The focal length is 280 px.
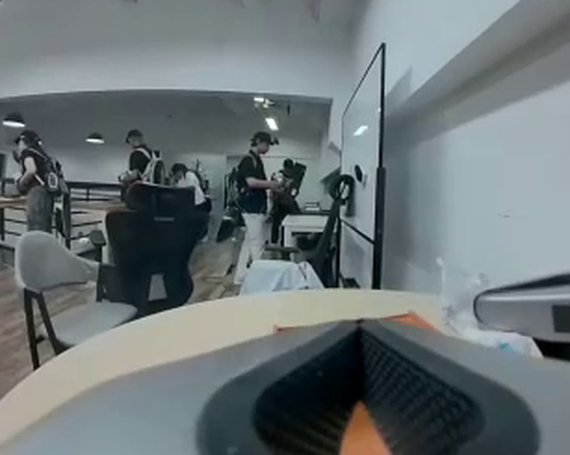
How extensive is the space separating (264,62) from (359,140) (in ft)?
6.989

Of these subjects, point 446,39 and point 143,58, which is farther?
point 143,58

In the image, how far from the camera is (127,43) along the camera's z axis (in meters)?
2.979

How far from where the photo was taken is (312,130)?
565.3cm

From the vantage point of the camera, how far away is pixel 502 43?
0.512 m

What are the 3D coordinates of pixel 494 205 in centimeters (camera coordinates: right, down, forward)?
(65.7, -5.5, 72.2)

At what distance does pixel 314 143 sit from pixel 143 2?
12.981 ft

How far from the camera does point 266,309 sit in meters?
0.726

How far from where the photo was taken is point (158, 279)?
155.1 cm

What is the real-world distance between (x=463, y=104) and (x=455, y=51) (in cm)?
30.4

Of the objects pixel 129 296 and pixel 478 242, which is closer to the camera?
pixel 478 242

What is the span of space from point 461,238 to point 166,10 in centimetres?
402.1

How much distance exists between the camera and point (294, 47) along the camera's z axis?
9.540 feet

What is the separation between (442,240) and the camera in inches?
42.63

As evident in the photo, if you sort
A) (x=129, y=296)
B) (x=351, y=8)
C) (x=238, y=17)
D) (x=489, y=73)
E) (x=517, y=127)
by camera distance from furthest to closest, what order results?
(x=238, y=17) > (x=351, y=8) > (x=129, y=296) > (x=489, y=73) > (x=517, y=127)

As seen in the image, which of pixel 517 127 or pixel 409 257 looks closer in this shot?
pixel 517 127

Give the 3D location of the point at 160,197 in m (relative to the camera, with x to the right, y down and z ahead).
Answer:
(-0.601, -0.131, 1.345)

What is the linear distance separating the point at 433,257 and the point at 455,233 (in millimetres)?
231

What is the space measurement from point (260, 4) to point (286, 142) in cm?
307.5

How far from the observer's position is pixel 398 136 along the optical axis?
5.403 feet

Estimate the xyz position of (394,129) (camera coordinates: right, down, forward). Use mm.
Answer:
(717, -656, 1680)

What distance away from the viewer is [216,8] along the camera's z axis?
2.857 metres

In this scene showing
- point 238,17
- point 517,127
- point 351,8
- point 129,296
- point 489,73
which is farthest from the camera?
point 238,17
